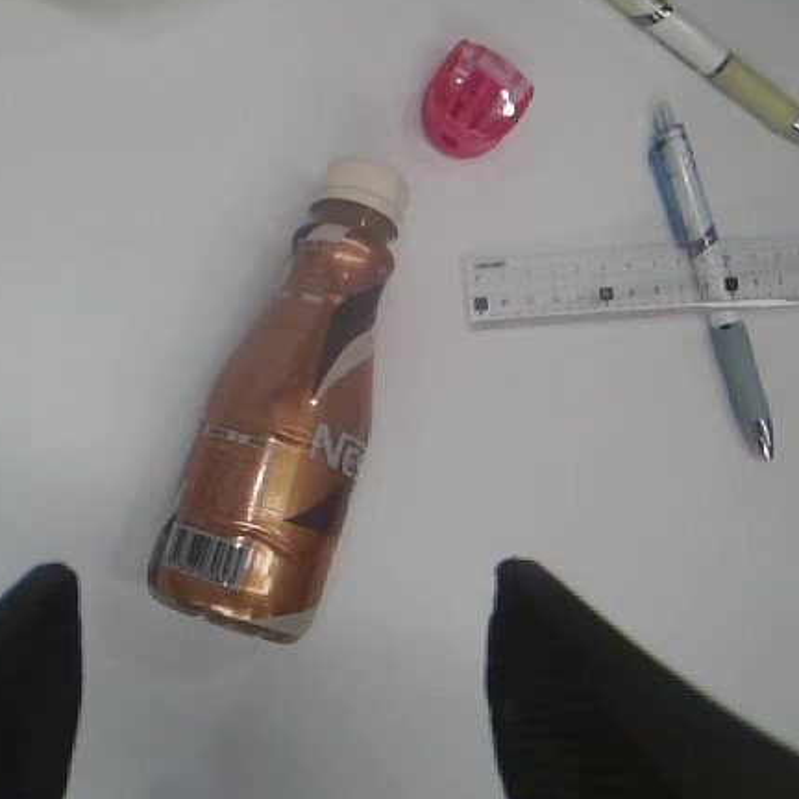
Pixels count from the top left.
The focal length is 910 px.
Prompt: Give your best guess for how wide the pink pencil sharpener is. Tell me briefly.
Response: roughly 36mm

